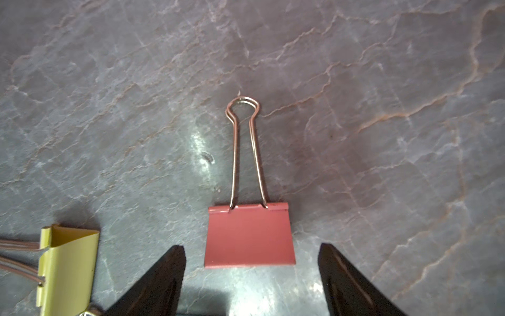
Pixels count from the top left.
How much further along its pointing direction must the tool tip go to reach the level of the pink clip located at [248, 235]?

11 millimeters

